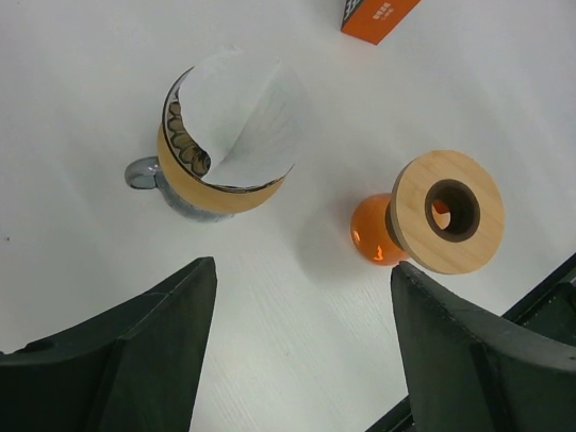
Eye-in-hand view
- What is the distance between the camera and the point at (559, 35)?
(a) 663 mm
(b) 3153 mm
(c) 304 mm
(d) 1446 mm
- (a)
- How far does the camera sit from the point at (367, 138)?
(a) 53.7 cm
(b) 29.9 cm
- (a)
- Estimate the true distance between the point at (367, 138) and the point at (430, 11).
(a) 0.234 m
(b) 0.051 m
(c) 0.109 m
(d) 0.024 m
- (a)
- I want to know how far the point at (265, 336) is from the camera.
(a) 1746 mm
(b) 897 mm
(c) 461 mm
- (c)
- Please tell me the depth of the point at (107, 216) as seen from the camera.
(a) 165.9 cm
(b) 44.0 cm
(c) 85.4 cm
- (b)
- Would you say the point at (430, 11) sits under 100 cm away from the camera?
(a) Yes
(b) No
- (a)
